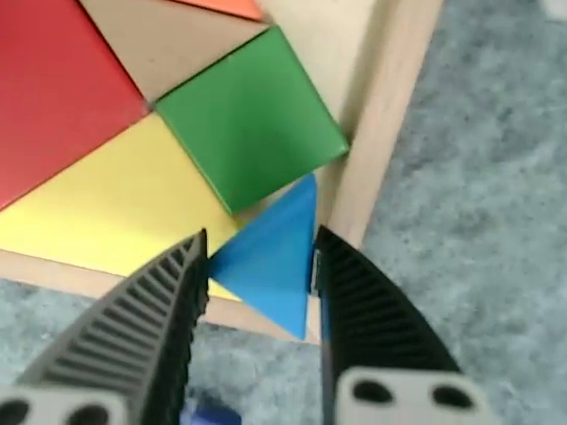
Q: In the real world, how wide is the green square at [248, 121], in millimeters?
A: Best guess: 36 mm.
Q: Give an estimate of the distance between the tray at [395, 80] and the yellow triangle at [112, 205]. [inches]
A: That's roughly 3.1 in.
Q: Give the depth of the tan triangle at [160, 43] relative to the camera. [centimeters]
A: Estimated at 11.2 cm.
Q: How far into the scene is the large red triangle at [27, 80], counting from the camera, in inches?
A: 4.6 in.
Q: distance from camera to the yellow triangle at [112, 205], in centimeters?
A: Somewhere near 12.8 cm.
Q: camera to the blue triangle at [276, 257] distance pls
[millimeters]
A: Approximately 113 mm.
